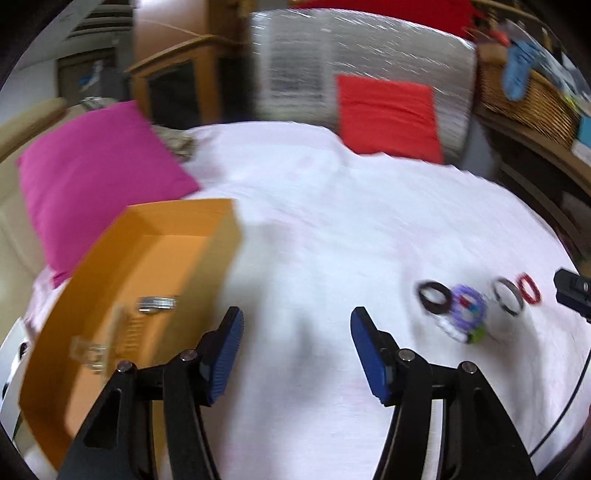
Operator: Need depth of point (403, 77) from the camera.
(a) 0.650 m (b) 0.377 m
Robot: a
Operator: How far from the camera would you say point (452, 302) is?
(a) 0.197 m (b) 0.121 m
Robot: a
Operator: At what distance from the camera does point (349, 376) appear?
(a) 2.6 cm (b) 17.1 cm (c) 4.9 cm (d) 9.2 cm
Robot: b
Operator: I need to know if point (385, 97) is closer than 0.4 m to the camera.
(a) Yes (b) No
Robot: b
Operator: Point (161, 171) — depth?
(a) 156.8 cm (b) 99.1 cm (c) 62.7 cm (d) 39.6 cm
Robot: d
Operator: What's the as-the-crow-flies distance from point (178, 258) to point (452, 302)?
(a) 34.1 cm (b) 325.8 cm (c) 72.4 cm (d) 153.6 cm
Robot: a
